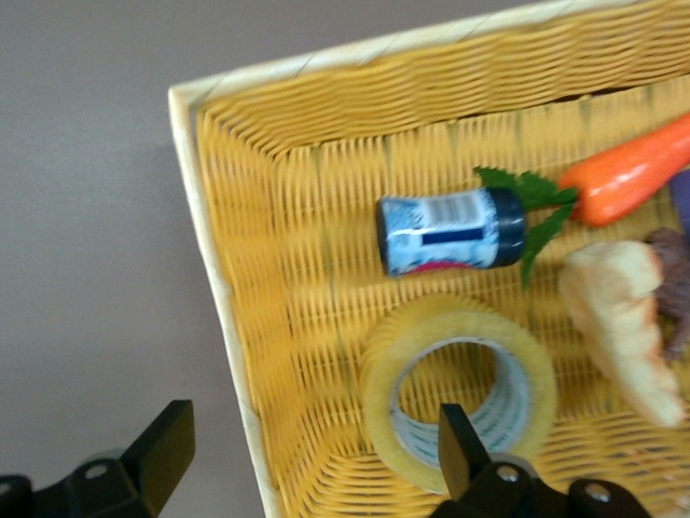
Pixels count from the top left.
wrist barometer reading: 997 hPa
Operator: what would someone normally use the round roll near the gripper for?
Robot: it's tape, so it's normally used for sealing boxes or sticking things together.
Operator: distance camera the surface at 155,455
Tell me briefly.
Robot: Maybe 12.0 centimeters.
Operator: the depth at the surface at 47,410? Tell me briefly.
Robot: Around 28.3 centimeters.
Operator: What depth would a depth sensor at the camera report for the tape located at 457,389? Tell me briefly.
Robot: Somewhere near 28.0 centimeters.
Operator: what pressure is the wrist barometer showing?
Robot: the wrist barometer is showing 997 hPa.
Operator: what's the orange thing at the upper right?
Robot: a carrot with green leaves
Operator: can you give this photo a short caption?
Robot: assorted items in a yellow woven basket
